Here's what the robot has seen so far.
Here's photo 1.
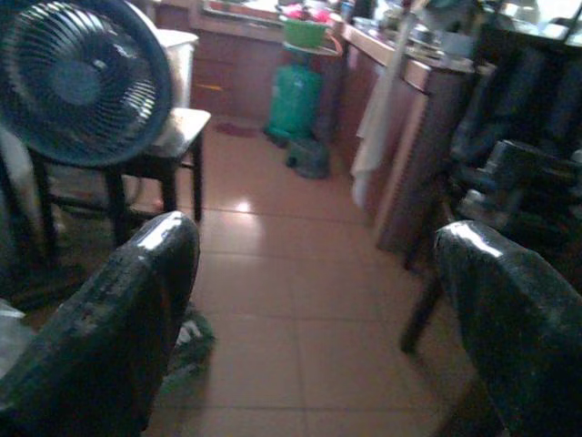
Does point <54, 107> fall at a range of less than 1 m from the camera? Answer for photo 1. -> yep
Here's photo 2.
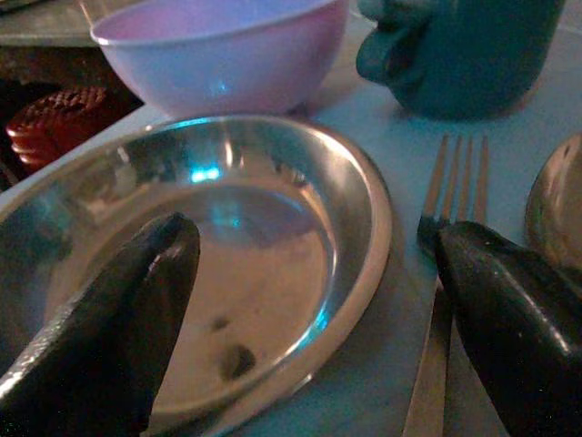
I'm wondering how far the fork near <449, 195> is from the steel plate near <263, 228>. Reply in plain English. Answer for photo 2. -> The distance is about 0.074 m.
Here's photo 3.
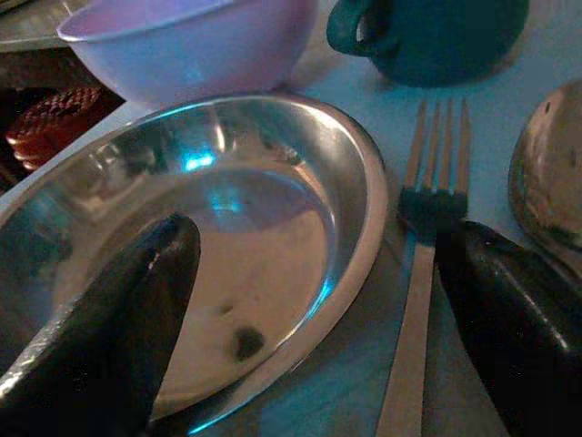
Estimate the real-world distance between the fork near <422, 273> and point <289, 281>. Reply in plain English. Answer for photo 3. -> Around 0.043 m, point to point.
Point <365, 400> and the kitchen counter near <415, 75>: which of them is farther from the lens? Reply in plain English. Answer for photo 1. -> The kitchen counter near <415, 75>.
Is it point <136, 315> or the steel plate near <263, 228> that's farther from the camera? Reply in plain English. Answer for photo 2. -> I think the steel plate near <263, 228>.
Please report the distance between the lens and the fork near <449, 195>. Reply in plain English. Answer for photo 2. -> Approximately 0.140 m.
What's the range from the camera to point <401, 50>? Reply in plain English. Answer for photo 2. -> Approximately 0.150 m.
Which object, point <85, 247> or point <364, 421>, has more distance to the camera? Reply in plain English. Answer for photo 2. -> That would be point <85, 247>.
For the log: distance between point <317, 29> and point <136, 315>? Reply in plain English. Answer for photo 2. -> Around 0.152 m.
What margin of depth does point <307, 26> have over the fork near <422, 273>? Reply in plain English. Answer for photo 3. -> Around 0.082 m deeper.
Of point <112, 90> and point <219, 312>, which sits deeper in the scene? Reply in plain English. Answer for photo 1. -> Point <219, 312> is further away.
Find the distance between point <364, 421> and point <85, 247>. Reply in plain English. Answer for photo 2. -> Around 0.131 m.
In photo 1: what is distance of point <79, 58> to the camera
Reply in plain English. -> It's about 0.485 m away.
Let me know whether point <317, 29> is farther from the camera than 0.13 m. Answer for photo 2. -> yep
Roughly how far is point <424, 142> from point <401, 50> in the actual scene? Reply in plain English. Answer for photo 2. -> Looks like 0.045 m.
